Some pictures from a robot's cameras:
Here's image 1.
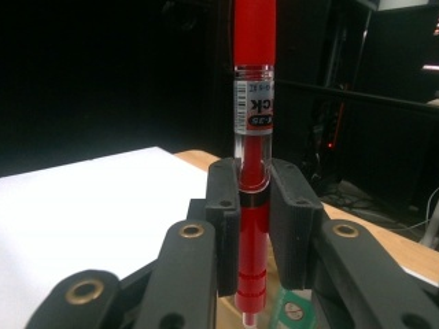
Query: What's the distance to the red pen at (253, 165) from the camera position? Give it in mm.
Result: 83 mm
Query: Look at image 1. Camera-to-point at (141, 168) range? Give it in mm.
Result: 468 mm
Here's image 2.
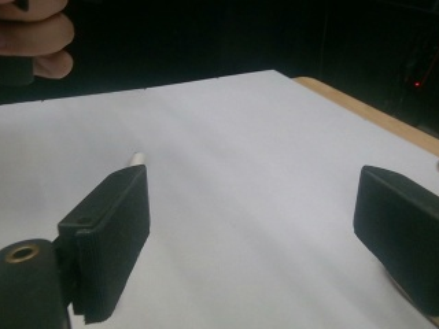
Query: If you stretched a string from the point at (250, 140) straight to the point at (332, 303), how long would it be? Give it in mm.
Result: 194 mm
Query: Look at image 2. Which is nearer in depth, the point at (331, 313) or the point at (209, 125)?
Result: the point at (331, 313)
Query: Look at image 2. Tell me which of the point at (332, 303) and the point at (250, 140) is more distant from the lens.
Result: the point at (250, 140)
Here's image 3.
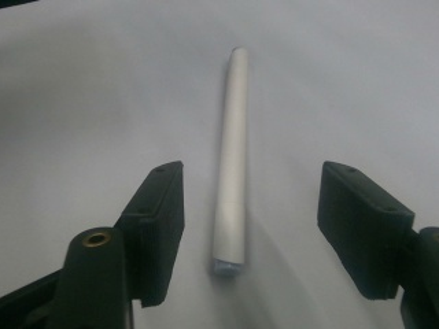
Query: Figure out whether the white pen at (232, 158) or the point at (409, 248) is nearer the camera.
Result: the point at (409, 248)
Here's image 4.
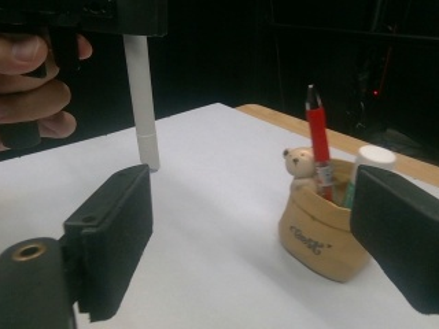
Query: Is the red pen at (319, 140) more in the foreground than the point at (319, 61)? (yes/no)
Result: yes
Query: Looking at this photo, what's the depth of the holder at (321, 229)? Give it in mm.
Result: 228 mm
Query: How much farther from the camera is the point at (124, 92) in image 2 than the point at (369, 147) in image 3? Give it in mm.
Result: 238 mm
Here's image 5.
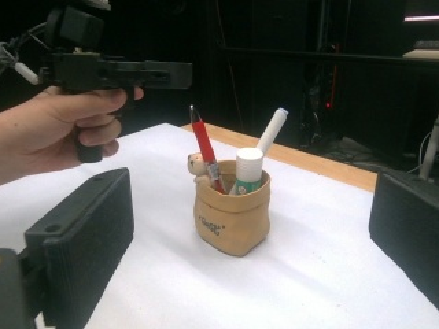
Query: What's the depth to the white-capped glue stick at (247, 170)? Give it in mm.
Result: 288 mm
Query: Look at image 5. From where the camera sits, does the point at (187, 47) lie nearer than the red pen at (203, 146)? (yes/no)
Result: no
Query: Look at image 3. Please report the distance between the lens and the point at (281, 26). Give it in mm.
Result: 233 mm
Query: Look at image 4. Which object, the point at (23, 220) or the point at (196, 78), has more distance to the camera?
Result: the point at (196, 78)
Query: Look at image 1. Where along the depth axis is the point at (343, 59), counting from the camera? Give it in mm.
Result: 1885 mm
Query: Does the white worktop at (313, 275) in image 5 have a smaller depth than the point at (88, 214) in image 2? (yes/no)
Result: no
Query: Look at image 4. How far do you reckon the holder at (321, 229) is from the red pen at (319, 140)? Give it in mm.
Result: 70 mm
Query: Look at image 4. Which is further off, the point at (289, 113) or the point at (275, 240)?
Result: the point at (289, 113)
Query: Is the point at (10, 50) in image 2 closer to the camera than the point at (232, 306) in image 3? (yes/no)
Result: no
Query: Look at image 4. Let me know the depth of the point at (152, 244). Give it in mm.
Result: 285 mm
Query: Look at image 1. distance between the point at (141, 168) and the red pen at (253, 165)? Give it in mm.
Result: 406 mm
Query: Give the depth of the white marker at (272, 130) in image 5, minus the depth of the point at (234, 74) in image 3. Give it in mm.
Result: 117 mm
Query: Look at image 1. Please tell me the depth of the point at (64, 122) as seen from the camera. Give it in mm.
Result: 962 mm
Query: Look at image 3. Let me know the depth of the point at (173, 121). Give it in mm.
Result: 172 mm
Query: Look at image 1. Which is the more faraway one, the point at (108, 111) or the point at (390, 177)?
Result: the point at (390, 177)
